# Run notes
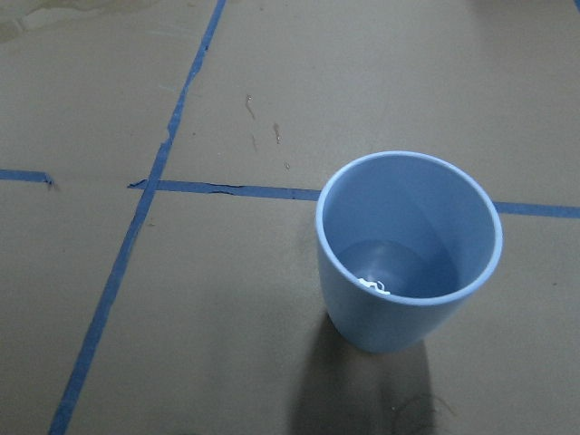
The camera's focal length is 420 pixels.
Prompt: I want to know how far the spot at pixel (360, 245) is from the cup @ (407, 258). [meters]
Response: Straight line: 0.029 meters.

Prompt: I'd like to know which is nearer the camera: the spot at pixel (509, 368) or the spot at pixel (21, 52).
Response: The spot at pixel (509, 368) is nearer.

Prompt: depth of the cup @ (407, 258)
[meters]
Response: 0.250 meters from the camera.

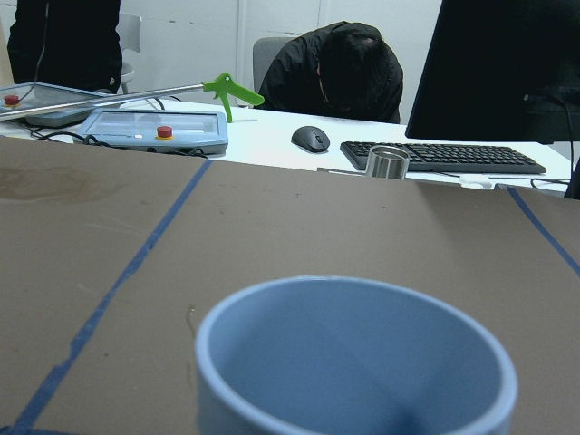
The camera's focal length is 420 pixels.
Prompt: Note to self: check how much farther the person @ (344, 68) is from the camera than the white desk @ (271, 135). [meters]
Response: 0.153 meters behind.

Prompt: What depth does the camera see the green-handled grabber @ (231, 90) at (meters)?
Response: I'd say 1.047 meters.

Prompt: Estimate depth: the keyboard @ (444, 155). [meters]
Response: The camera is 0.940 meters from the keyboard @ (444, 155).

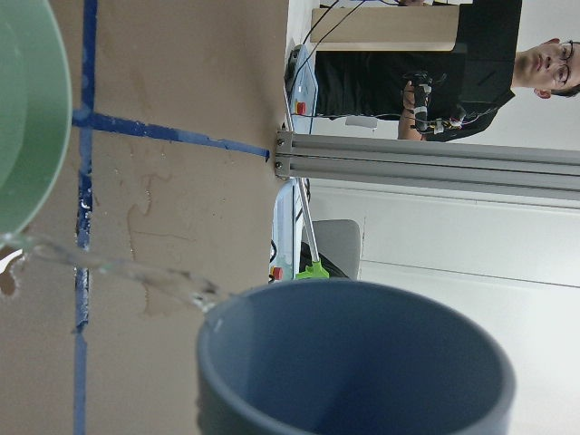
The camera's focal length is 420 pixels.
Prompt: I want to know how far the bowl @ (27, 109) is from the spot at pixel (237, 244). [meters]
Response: I get 0.347 meters.

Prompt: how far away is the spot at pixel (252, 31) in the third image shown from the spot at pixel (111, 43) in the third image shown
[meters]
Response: Just about 0.258 meters.

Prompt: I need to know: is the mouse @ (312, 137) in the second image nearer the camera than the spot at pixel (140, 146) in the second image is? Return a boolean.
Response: false

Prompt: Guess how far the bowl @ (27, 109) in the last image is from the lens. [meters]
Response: Close to 0.171 meters.

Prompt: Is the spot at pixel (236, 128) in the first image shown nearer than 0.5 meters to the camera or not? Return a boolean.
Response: true

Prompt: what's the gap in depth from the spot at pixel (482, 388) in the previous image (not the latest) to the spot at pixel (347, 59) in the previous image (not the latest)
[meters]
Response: About 1.028 meters.

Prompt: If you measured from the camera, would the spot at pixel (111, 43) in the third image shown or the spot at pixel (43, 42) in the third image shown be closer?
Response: The spot at pixel (43, 42) in the third image shown is the nearer one.

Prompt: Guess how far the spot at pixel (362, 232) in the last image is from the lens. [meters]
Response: Roughly 2.540 meters from the viewpoint.

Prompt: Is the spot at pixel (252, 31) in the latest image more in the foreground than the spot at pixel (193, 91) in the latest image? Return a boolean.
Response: false

